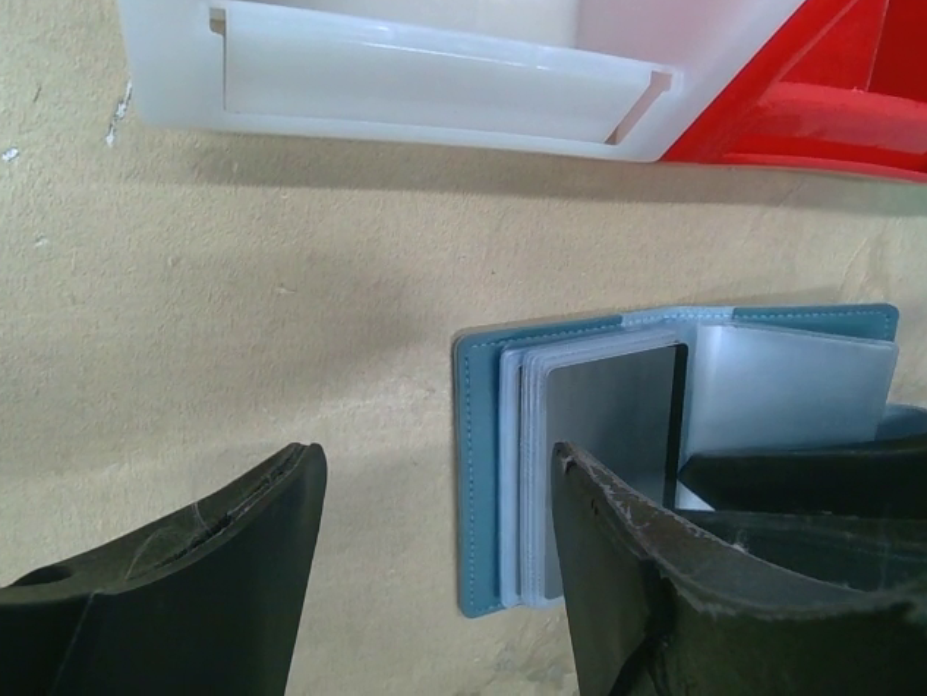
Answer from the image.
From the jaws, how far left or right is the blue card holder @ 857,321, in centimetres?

16.5 to the right

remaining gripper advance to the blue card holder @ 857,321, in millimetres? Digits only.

97

